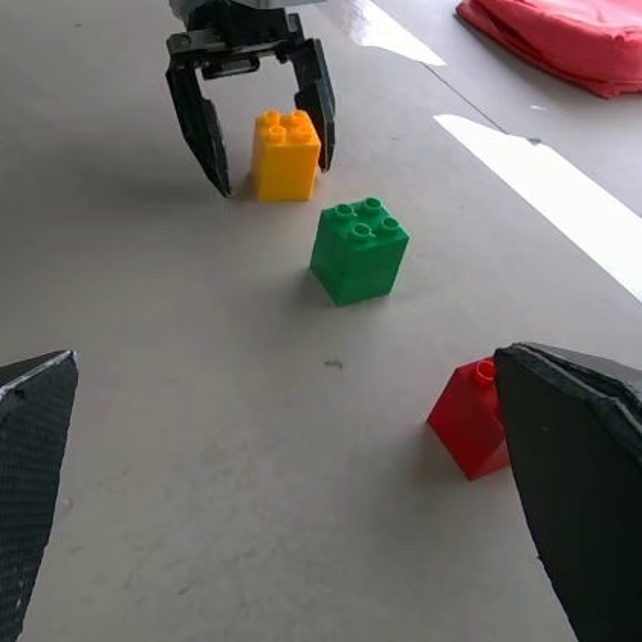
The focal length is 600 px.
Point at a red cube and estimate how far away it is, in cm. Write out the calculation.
Location: (471, 419)
Opposite edges: (457, 367), (473, 479)
Apparent size = √((473 - 457)² + (479 - 367)²) = 113 px
Physical size ≈ 4.3 cm
Distance from the camera = focal length × physical size / apparent size = 600 × 4.3 / 113 = 22.8 cm
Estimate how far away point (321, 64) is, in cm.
34.3
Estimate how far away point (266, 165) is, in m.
0.324
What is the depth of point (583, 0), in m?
0.534
